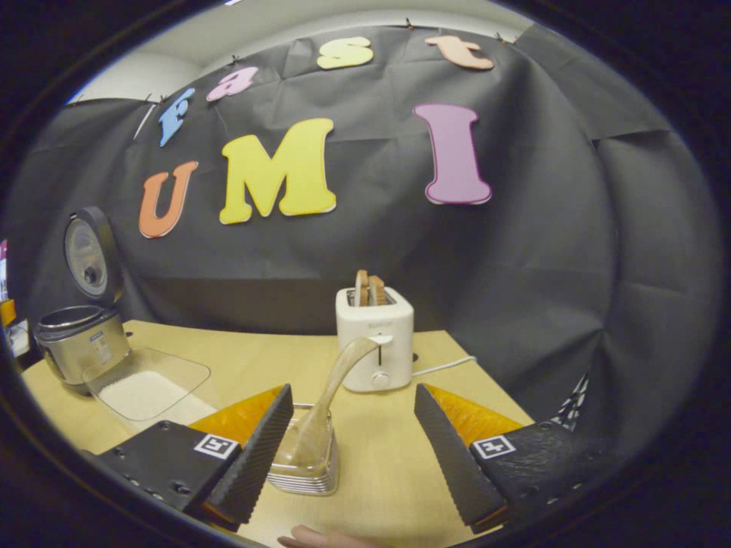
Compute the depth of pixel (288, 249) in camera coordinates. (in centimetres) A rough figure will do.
about 59 cm
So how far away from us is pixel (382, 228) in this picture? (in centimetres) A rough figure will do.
about 55 cm
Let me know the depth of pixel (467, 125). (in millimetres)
about 470 mm
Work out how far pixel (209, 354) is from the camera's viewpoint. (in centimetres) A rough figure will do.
about 47 cm
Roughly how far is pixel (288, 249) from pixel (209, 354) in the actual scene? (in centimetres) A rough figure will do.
about 35 cm
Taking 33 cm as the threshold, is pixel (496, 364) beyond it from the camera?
yes
